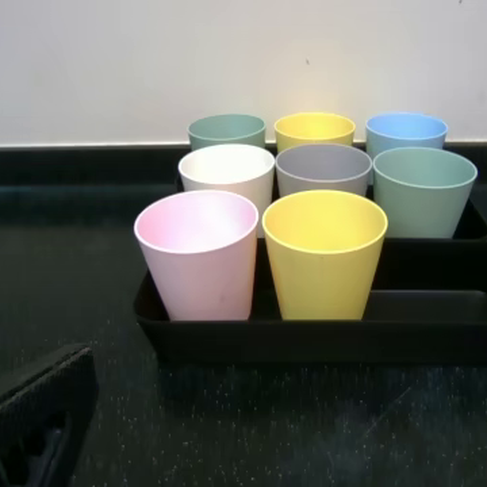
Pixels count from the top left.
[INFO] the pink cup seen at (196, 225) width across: 2.6 in
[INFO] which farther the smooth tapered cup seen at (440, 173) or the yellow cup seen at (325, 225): The smooth tapered cup
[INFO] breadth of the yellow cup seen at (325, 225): 2.5 in
